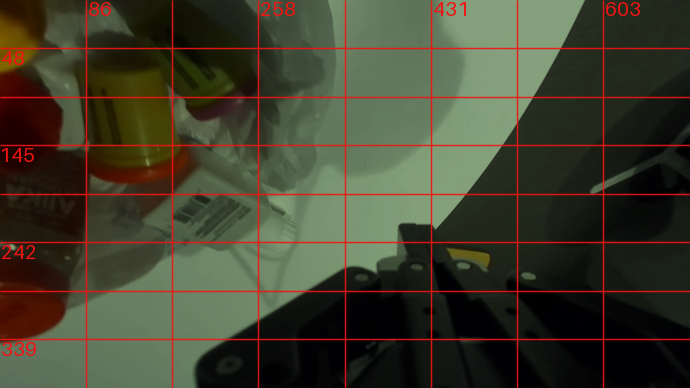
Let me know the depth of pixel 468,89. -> 32.4 cm
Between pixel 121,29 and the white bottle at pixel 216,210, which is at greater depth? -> the white bottle at pixel 216,210
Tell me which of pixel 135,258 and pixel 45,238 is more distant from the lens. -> pixel 135,258
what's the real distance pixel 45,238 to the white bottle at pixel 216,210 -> 9.9 cm
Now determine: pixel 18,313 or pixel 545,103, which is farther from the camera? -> pixel 545,103
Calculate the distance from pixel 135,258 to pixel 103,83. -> 10.7 cm
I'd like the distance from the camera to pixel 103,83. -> 18.8 cm
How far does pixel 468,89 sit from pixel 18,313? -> 31.8 cm
